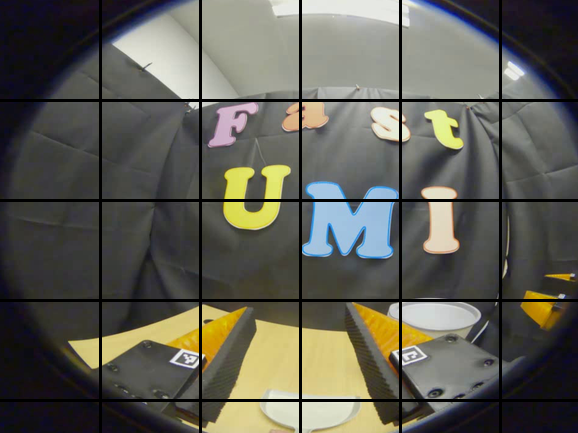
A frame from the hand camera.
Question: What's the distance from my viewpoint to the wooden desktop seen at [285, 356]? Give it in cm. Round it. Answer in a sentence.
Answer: Along the camera's viewing axis, the wooden desktop seen at [285, 356] is 51 cm out.

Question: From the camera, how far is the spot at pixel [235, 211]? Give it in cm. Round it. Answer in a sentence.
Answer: From the viewpoint of this photo, the spot at pixel [235, 211] is 94 cm away.

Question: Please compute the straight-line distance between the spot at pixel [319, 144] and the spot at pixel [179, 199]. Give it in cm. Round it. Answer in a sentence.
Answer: The distance from the spot at pixel [319, 144] to the spot at pixel [179, 199] is 89 cm.

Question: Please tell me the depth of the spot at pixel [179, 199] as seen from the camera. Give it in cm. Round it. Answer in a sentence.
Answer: The distance between the camera and the spot at pixel [179, 199] comes out to 107 cm.

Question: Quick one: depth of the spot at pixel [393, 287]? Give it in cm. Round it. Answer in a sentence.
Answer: The distance between the lens and the spot at pixel [393, 287] is 69 cm.

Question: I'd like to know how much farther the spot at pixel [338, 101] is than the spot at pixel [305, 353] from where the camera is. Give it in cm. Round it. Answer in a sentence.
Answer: The extra depth of the spot at pixel [338, 101] over the spot at pixel [305, 353] is 39 cm.

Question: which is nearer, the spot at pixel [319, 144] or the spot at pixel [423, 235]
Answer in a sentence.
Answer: Of the spot at pixel [423, 235] and the spot at pixel [319, 144], the one nearer the lens is the spot at pixel [423, 235].

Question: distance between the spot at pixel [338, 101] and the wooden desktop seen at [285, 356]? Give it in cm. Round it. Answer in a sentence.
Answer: Taking depth into account, the spot at pixel [338, 101] and the wooden desktop seen at [285, 356] are 142 cm apart.

